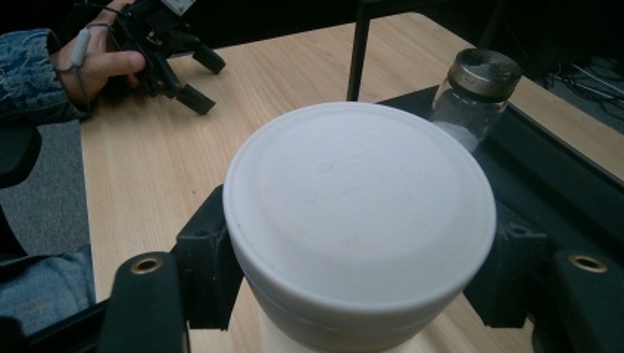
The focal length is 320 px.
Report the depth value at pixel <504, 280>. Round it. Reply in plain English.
7 centimetres, roughly.

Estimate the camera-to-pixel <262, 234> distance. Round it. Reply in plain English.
Roughly 6 centimetres from the viewpoint.

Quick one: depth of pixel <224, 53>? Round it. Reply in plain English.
48 centimetres.

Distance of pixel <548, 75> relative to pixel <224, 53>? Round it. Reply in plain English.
That's roughly 187 centimetres.

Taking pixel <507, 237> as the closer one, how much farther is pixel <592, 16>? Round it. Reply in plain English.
It's 143 centimetres farther away.

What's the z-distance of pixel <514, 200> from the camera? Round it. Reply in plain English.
I'd say 30 centimetres.

